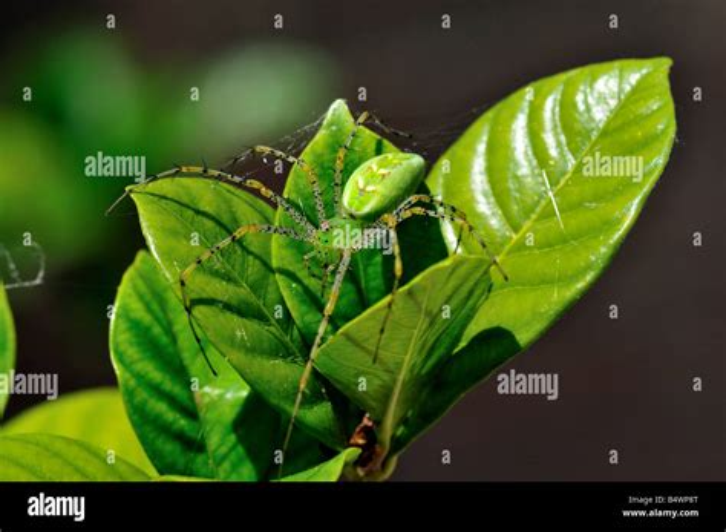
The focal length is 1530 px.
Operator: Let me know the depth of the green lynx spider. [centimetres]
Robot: 18.8 centimetres
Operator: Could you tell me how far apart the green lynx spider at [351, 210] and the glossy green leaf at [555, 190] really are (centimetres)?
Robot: 2.6 centimetres
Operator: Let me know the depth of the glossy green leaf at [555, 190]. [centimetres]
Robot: 19.2 centimetres
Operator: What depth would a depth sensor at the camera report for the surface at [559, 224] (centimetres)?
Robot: 18.7 centimetres
